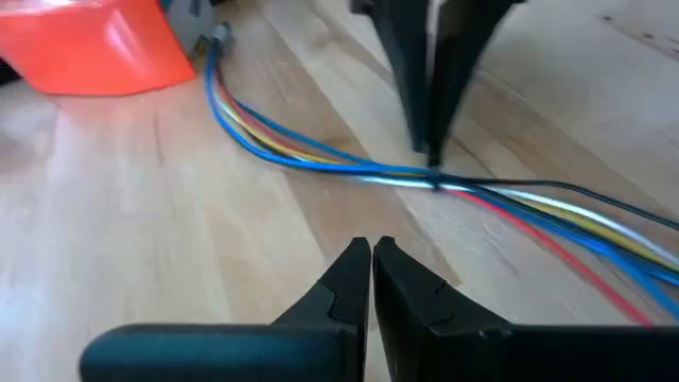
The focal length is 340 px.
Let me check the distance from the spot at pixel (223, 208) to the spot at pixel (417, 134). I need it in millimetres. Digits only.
102
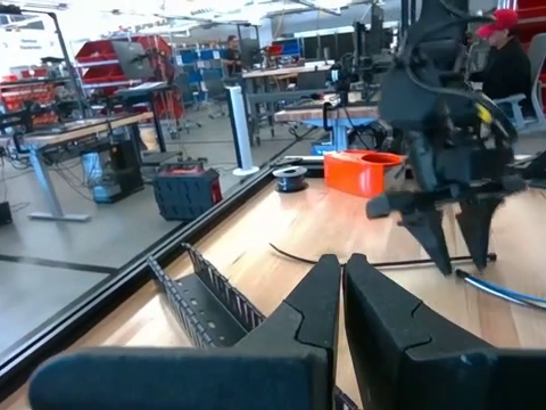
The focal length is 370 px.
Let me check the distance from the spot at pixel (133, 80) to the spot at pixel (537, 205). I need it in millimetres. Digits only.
4388
